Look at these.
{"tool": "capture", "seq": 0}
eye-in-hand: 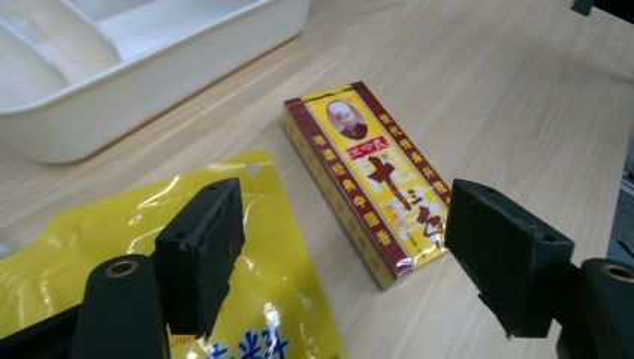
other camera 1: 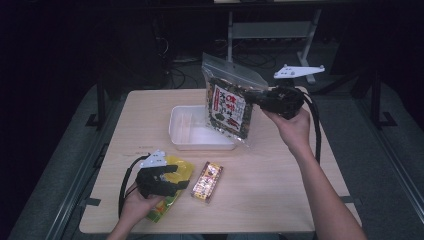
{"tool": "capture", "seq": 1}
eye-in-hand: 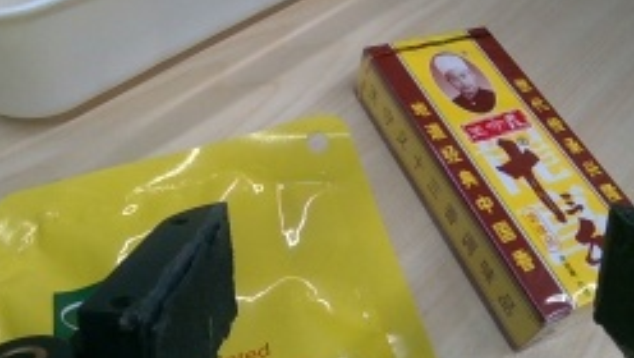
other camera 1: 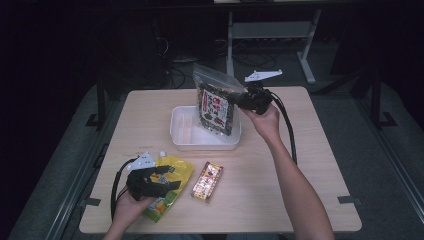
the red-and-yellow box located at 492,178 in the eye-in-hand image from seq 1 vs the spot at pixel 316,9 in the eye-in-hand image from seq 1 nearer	red-and-yellow box located at 492,178 in the eye-in-hand image from seq 1
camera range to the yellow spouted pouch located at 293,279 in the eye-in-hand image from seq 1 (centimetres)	16.0
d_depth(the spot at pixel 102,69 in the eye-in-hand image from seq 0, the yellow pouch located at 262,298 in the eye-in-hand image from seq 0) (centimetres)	6.9
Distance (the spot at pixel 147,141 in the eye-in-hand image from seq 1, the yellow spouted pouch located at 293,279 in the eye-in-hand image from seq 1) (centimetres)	7.9
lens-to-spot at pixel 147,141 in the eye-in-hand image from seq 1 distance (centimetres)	20.1
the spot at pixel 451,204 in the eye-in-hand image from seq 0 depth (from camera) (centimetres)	9.8
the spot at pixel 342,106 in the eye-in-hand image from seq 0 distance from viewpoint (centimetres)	20.1
